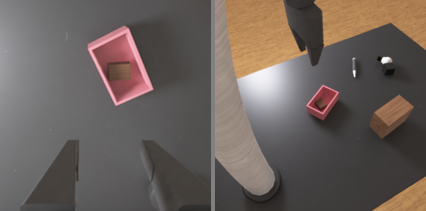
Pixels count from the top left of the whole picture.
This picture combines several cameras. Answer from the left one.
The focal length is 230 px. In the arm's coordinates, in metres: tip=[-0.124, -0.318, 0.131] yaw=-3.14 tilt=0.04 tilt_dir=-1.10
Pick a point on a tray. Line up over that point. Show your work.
Tray: pixel (119, 54)
Where the gripper would land: (98, 76)
Offset right in the image ≈ 0.029 m
Offset up in the image ≈ 0.034 m
Image right, in the arm's axes = (cos(yaw), sin(yaw)) = (cos(-3.14), sin(-3.14)) = (-1.000, -0.002)
Image up, in the arm's axes = (-sin(yaw), cos(yaw)) = (0.002, -1.000)
Move = offset right · image right + offset up · image up = 0.029 · (-1.000, -0.002) + 0.034 · (0.002, -1.000) = (-0.029, -0.034) m
Target = tip + move = (-0.124, -0.318) + (-0.029, -0.034) = (-0.153, -0.352) m
Distance to move = √((-0.029)² + (-0.034)²) = 0.045 m
Lined up before the move (within 0.02 m)? 0.045 ≥ 0.02, so no
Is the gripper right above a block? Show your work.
Block: pixel (119, 70)
Where the gripper would land: (98, 76)
Offset right in the image ≈ 0.027 m
Offset up in the image ≈ 0.014 m
Image right, in the arm's axes = (cos(yaw), sin(yaw)) = (cos(-3.14), sin(-3.14)) = (-1.000, -0.002)
Image up, in the arm's axes = (-sin(yaw), cos(yaw)) = (0.002, -1.000)
Move = offset right · image right + offset up · image up = 0.027 · (-1.000, -0.002) + 0.014 · (0.002, -1.000) = (-0.027, -0.014) m
Target = tip + move = (-0.124, -0.318) + (-0.027, -0.014) = (-0.151, -0.332) m
Distance to move = √((-0.027)² + (-0.014)²) = 0.030 m
Lined up (within 0.02 m)? 0.030 ≥ 0.02, so no
